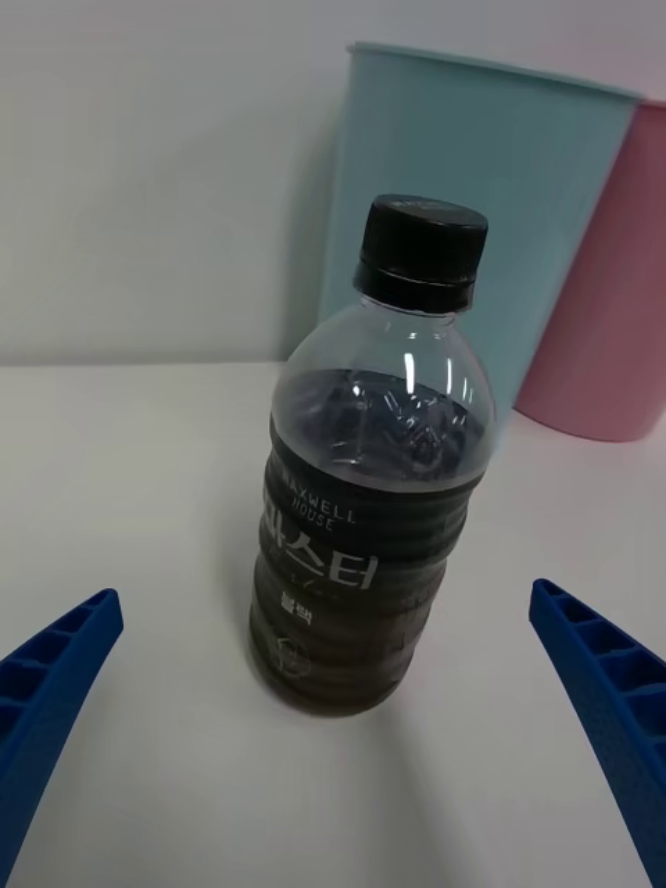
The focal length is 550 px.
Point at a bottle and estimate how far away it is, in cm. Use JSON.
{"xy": [380, 439], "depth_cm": 14.3}
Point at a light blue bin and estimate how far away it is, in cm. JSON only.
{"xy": [537, 161], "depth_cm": 25.5}
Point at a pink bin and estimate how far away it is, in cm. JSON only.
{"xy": [604, 353], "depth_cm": 39.3}
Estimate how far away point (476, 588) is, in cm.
27.9
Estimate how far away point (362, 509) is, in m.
0.149
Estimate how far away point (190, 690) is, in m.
0.211
